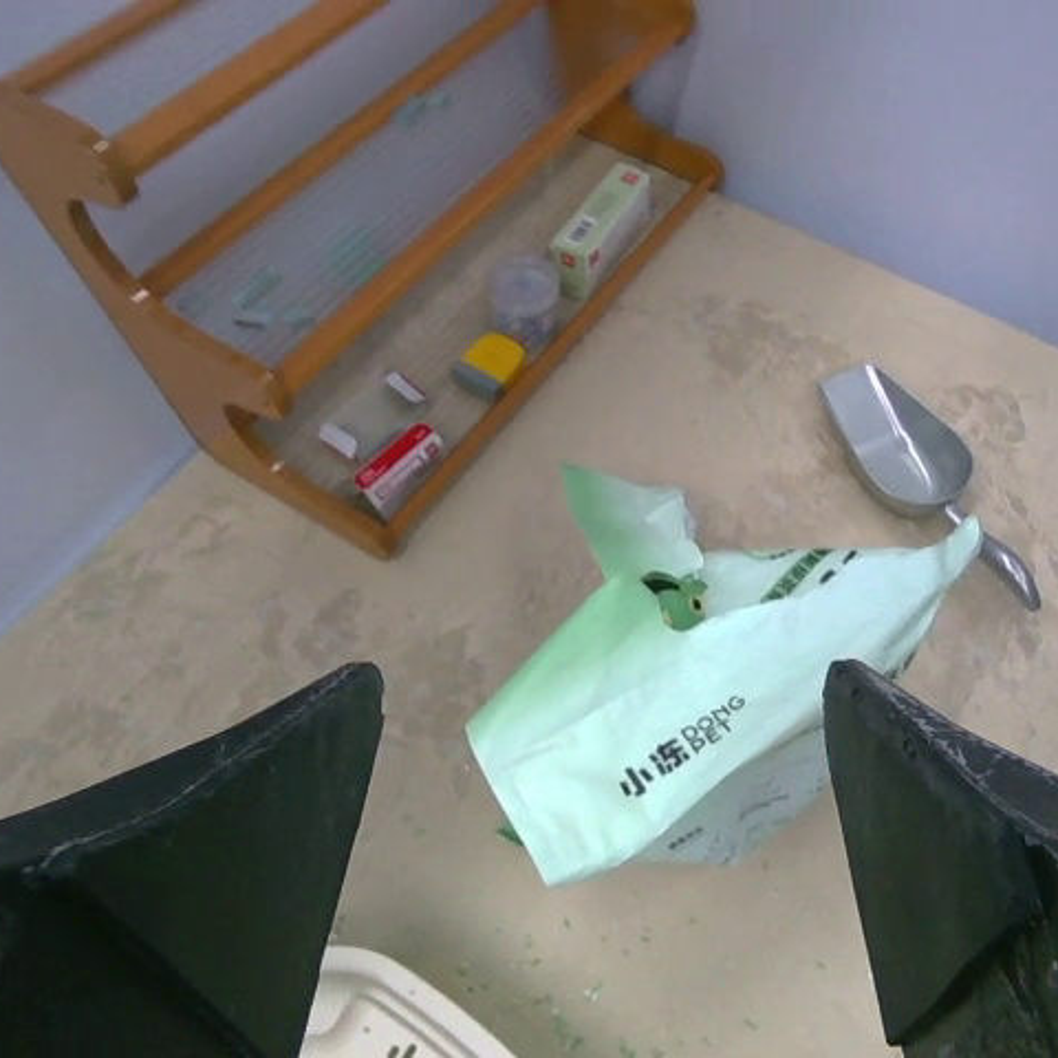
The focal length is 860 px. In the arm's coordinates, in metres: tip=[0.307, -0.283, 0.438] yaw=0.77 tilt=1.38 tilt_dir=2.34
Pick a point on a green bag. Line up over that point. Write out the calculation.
Green bag: pixel (660, 732)
Where the gripper would land: (628, 949)
Gap right in the picture: about 0.016 m
Gap up in the picture: about 0.071 m
Picture right, in the arm's axes = (cos(yaw), sin(yaw)) = (cos(0.77), sin(0.77)) = (0.718, 0.696)
Picture up, in the arm's axes = (-sin(yaw), cos(yaw)) = (-0.696, 0.718)
Move = gap right * picture right + gap up * picture up = 0.016 * (0.718, 0.696) + 0.071 * (-0.696, 0.718) = (-0.038, 0.062) m
Goal = tip + move = (0.307, -0.283) + (-0.038, 0.062) = (0.269, -0.221) m
Length of the move = sqrt((-0.038)^2 + 0.062^2) = 0.073 m
Lined up before the move (within 0.02 m)? 0.073 >= 0.02, so no
